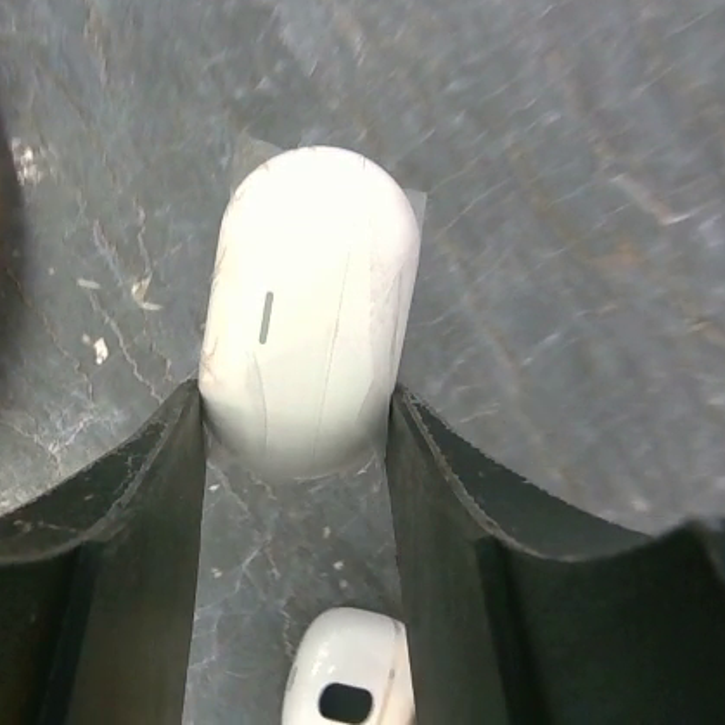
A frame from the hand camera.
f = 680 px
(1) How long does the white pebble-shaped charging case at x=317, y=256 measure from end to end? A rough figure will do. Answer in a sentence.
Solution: It's about 64 millimeters long.
